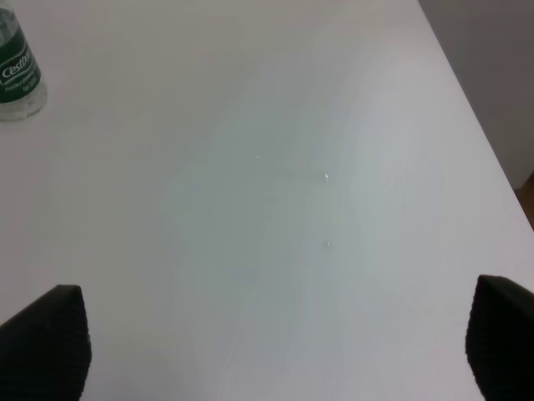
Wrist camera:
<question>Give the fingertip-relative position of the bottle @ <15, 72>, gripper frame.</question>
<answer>Left by 17.5 cm, up by 1.7 cm, forward by 28.1 cm.</answer>
